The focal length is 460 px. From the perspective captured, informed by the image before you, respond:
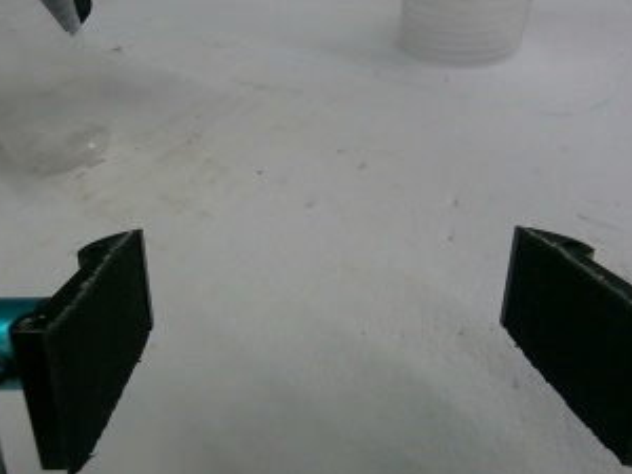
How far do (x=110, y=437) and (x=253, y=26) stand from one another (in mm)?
287

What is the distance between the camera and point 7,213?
18.8 centimetres

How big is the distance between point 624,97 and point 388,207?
0.451ft

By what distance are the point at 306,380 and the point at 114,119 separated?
18.6cm

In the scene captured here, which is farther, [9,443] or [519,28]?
[519,28]

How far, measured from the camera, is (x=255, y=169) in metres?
0.20

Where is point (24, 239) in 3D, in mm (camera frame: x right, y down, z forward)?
(-119, 1, 175)

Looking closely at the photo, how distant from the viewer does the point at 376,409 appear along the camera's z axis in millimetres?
123

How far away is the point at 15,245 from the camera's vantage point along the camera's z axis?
173 millimetres

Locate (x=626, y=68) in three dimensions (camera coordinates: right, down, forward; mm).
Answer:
(159, -87, 248)

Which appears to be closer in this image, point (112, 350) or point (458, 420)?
point (112, 350)

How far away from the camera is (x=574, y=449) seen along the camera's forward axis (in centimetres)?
11.5

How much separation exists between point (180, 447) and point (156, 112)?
0.601ft

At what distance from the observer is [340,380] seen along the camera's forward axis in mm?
129

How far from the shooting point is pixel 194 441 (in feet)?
0.39

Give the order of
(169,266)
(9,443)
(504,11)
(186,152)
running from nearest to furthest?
(9,443) → (169,266) → (186,152) → (504,11)

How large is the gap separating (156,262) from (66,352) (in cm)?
10.4

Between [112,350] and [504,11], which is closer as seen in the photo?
[112,350]

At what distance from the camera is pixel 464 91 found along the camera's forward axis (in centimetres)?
23.8

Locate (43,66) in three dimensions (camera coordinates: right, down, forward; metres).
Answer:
(-0.114, -0.072, 0.181)

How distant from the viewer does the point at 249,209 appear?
18.1 centimetres

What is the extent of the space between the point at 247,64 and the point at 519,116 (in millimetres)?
156

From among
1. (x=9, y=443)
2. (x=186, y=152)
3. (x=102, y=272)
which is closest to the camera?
(x=102, y=272)
